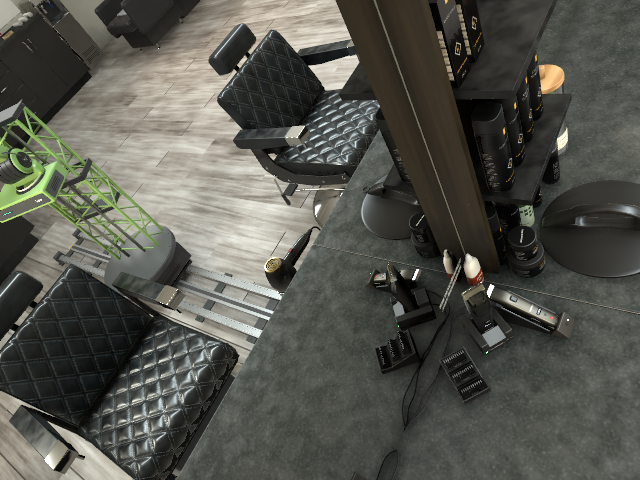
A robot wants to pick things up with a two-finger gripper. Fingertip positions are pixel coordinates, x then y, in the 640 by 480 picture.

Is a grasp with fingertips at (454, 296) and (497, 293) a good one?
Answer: Yes

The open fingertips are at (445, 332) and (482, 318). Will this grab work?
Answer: No

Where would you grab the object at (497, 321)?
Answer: [[459, 304], [488, 286]]

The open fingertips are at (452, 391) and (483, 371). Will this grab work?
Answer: Yes

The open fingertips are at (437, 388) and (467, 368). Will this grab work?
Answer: No

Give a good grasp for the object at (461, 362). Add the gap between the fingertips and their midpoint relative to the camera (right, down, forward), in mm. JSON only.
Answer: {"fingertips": [[446, 379], [476, 360]], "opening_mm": 76, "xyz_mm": [302, 277, 1037]}

